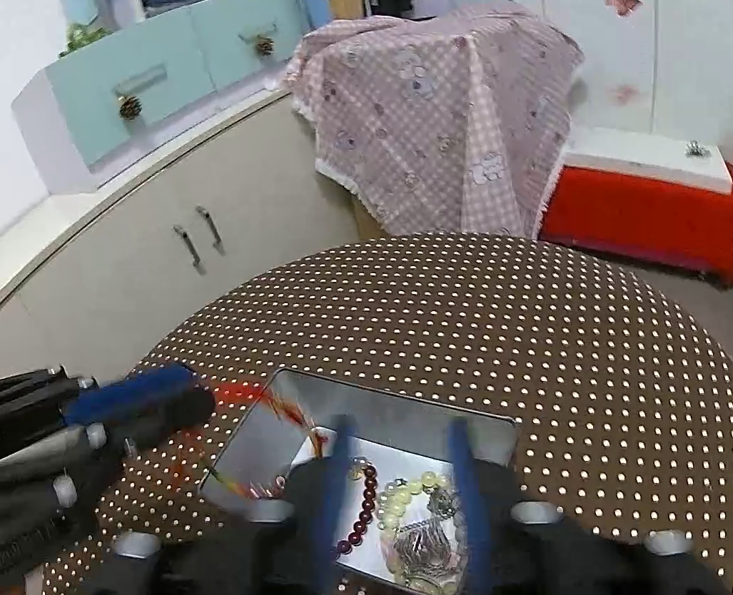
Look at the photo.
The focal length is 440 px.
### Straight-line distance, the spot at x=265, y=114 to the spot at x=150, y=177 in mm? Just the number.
336

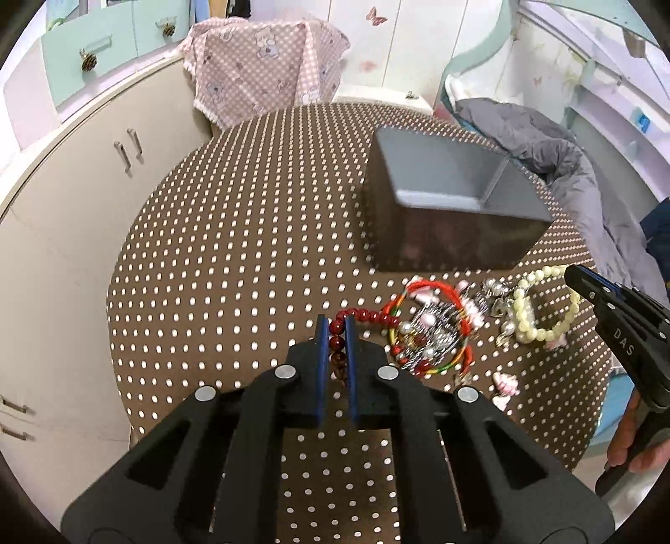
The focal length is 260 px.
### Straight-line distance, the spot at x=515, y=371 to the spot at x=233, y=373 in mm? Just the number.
199

